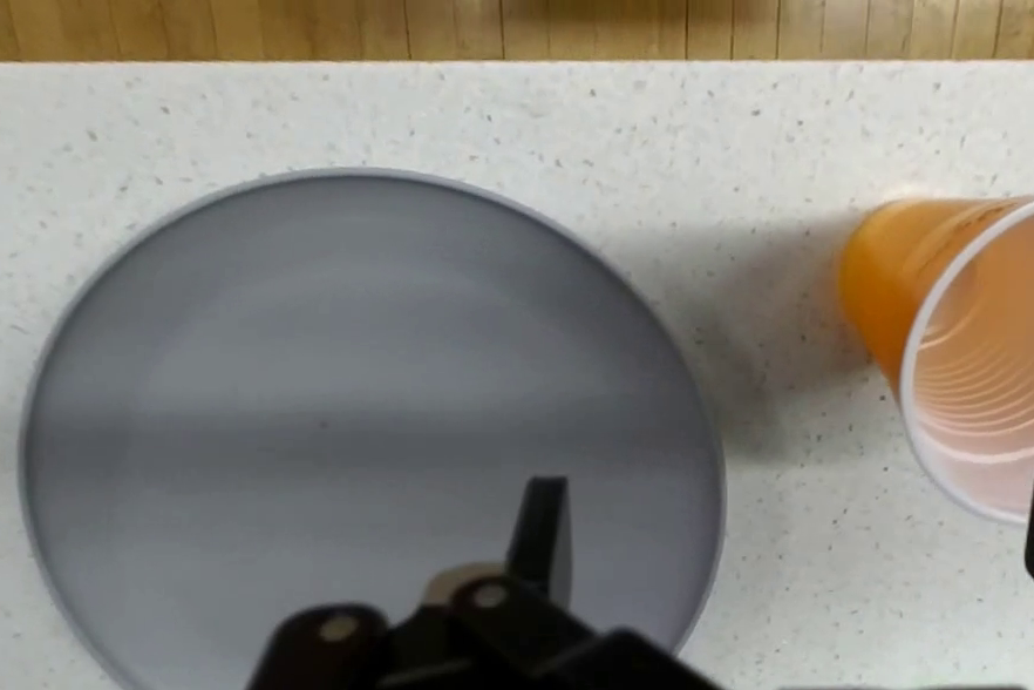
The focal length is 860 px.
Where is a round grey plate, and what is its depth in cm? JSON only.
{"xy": [353, 351], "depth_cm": 32.1}
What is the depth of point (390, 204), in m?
0.299
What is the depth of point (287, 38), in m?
1.051
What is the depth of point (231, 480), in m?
0.334
